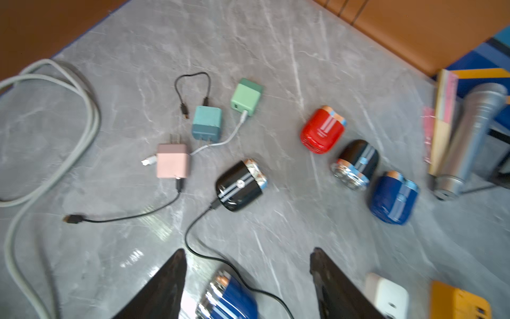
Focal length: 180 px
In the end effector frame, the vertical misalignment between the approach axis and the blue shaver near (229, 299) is fourteen centimetres down.
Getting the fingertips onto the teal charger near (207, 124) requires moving seven centimetres left, one centimetre up and twenty centimetres forward.
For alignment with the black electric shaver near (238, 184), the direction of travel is left.
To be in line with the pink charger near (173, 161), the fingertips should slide eleven centimetres left.
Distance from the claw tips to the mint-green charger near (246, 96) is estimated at twenty-four centimetres.
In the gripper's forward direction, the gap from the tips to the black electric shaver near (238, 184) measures fourteen centimetres.
